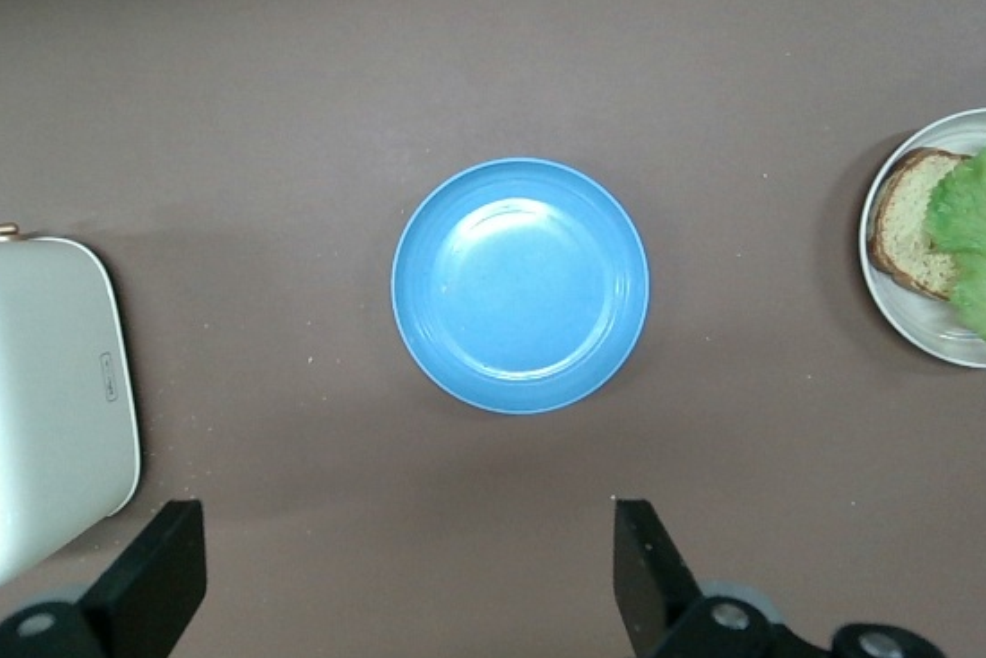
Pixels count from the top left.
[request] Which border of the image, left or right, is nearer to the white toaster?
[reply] Left
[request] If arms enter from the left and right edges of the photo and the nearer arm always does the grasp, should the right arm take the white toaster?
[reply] No
